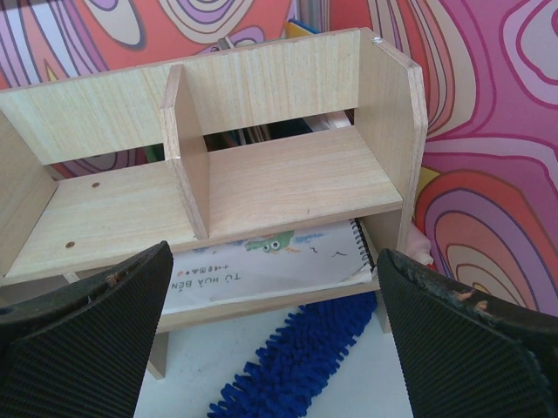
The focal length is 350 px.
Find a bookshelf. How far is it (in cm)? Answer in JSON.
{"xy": [196, 199], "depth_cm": 28.7}
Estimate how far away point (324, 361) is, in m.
0.438
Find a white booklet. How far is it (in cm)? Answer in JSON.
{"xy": [323, 257], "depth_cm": 41.5}
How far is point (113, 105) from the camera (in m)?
0.352
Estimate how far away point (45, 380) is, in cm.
7.0
